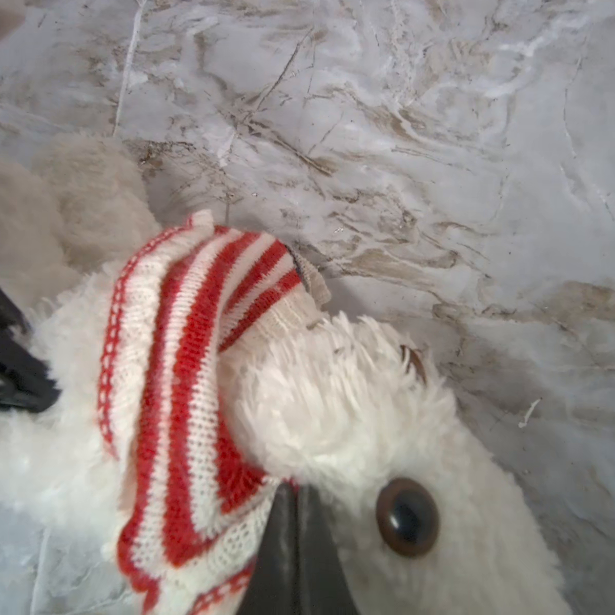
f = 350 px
If you guide a person sharing the camera's view toward the dark eye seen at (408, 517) by clock directions, with 12 straight ahead, is it closer to 9 o'clock or 3 o'clock?
1: 3 o'clock
2: 9 o'clock
1
Would a gripper entering from the left border of the photo reach the dark eye sooner than one entering from the right border?
1: yes
2: no
2
Would rotating the camera to the left push the red-and-white striped knitted sweater seen at (209, 289) further from the centre of view?
1: no
2: yes
1
